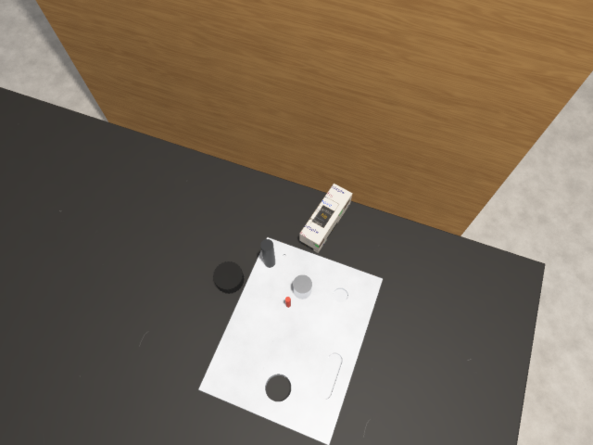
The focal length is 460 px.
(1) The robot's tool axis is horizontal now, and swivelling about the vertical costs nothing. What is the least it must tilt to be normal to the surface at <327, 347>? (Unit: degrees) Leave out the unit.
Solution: 90
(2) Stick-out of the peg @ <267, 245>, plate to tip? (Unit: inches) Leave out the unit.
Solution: 2.2
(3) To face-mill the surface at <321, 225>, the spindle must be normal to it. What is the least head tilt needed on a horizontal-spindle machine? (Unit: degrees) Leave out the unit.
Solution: 90
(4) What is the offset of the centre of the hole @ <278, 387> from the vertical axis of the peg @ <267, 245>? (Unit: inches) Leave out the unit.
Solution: 5.9
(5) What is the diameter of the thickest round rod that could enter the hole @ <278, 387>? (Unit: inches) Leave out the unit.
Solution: 1.2
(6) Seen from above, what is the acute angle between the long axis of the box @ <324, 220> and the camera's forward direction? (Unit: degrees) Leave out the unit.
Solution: 33
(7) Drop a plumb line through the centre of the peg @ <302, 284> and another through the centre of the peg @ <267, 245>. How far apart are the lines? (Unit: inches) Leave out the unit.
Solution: 2.1
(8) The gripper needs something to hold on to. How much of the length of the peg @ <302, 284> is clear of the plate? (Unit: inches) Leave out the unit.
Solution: 1.0
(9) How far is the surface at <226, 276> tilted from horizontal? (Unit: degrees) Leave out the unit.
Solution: 0
